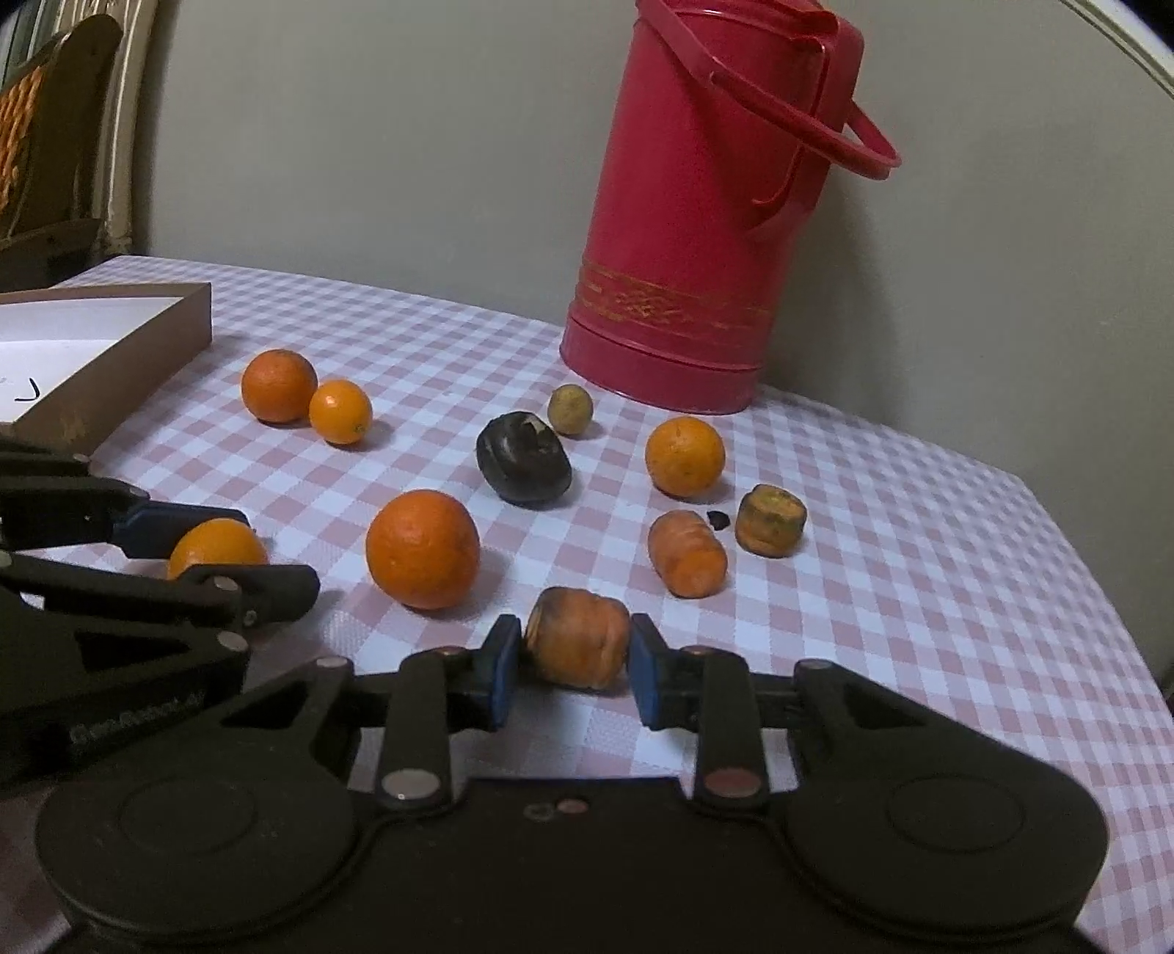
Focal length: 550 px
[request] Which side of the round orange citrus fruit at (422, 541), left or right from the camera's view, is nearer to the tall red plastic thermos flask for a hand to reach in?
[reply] right
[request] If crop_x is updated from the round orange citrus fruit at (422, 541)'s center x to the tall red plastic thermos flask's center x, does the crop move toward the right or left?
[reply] right
